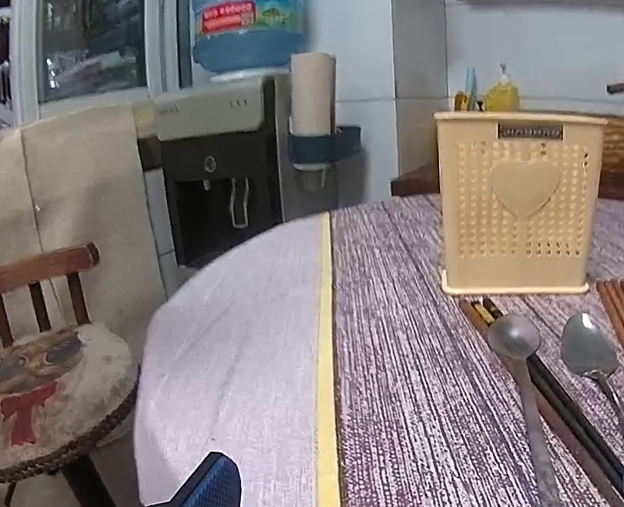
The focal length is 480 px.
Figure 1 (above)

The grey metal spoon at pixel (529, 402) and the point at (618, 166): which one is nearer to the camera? The grey metal spoon at pixel (529, 402).
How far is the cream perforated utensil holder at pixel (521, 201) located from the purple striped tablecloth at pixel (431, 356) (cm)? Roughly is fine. 15 cm.
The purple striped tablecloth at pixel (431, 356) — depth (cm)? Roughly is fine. 31 cm.
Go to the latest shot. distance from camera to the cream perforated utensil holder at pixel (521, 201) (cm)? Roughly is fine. 36 cm.
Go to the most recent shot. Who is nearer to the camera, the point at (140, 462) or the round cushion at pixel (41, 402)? The point at (140, 462).
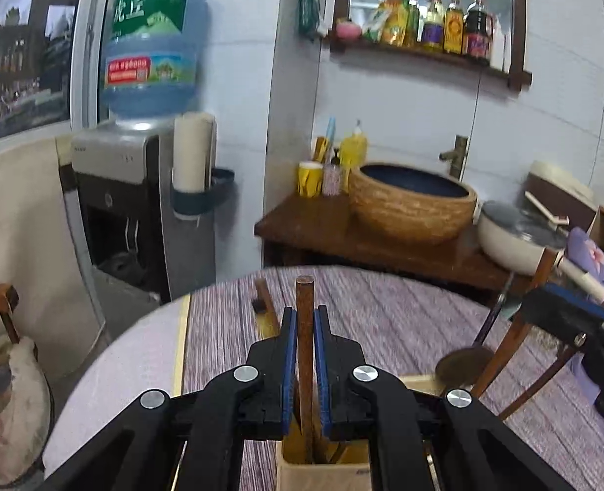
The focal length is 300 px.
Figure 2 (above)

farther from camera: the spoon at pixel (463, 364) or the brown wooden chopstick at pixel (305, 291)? The spoon.
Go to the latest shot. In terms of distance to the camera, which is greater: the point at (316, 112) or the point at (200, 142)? The point at (316, 112).
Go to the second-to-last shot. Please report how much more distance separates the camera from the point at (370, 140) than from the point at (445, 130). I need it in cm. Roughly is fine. 75 cm.
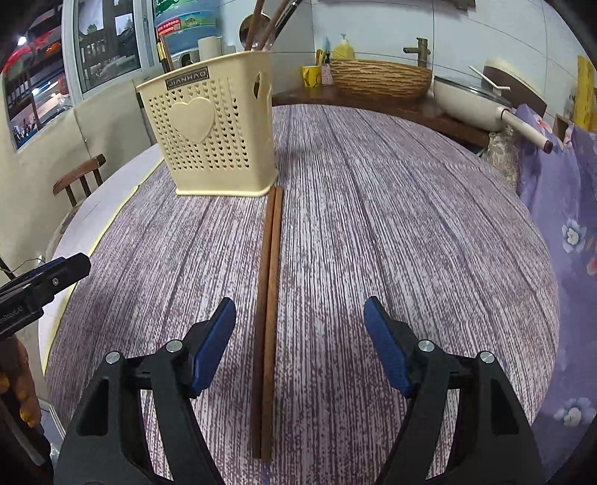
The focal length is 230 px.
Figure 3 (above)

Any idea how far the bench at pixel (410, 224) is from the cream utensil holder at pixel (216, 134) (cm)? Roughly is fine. 21 cm.
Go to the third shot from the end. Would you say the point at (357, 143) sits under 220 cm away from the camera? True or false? True.
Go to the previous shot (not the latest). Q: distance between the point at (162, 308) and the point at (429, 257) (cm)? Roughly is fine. 60 cm.
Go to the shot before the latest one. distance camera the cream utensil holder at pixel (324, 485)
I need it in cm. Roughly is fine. 16 cm.
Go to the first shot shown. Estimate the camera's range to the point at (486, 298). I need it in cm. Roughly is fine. 37 cm.
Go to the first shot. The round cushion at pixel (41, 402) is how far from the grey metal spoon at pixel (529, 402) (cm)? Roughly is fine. 55 cm.
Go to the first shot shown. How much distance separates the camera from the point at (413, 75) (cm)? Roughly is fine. 112 cm.
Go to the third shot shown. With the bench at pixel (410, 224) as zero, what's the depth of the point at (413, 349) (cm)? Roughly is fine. -13 cm.
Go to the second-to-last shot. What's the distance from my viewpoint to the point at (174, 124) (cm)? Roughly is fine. 57 cm.
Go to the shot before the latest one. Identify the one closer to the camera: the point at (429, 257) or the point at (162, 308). The point at (162, 308).
